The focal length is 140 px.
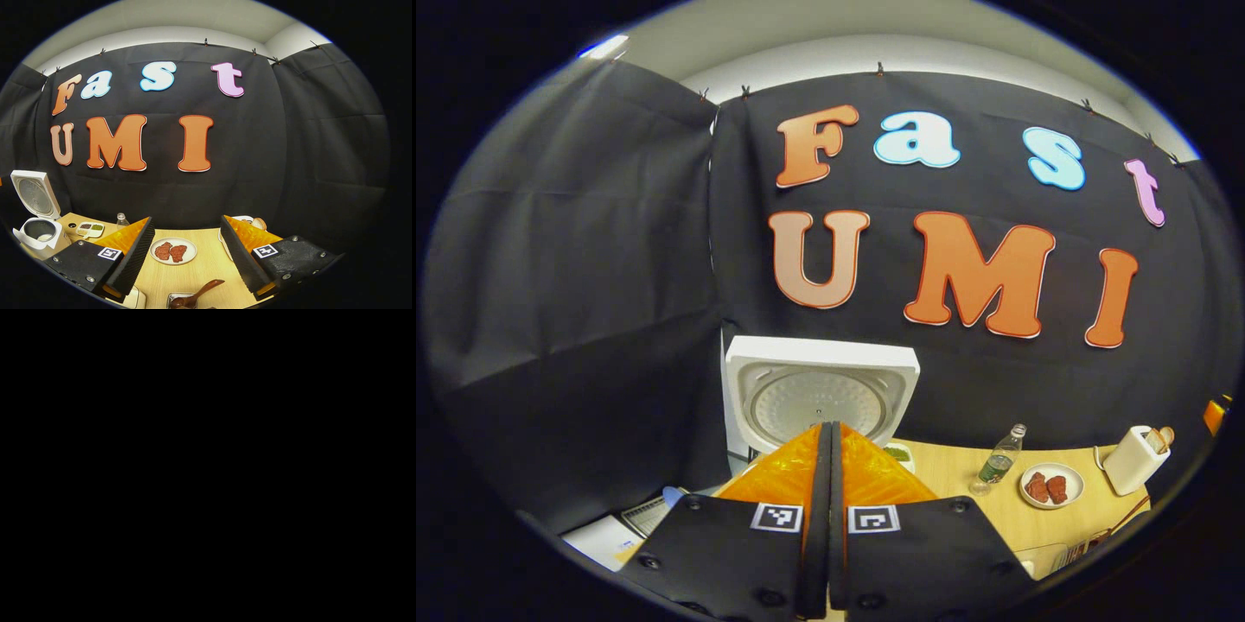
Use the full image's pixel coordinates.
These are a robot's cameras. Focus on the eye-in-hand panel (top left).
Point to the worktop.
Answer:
[201,268]

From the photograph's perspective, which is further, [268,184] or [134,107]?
[268,184]

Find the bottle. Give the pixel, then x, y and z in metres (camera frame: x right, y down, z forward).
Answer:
(121, 220), at (-0.313, 0.292, 0.397)

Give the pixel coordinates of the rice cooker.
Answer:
[38, 225]

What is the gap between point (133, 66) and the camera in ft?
1.887

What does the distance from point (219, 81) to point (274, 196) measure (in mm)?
889

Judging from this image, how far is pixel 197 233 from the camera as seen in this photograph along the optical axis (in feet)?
2.053

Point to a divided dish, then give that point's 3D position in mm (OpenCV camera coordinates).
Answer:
(90, 230), at (-608, 474, 437)

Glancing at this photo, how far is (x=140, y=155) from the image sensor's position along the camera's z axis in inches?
24.92

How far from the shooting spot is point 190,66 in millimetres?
661

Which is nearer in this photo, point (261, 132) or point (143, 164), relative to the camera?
point (143, 164)

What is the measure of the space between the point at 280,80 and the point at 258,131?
574 millimetres

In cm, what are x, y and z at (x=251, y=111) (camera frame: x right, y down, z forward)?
(27.9, -28.7, 75.5)

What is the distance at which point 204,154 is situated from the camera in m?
0.705

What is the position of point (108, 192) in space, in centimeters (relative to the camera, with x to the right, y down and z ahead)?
(-54.1, 24.2, 60.6)

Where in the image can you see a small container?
[181, 295]

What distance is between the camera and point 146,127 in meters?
0.629

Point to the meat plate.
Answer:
(173,251)

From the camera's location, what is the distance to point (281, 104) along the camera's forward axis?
815 mm

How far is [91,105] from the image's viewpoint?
0.531 metres

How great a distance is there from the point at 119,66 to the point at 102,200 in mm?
942

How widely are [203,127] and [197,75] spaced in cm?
35.5
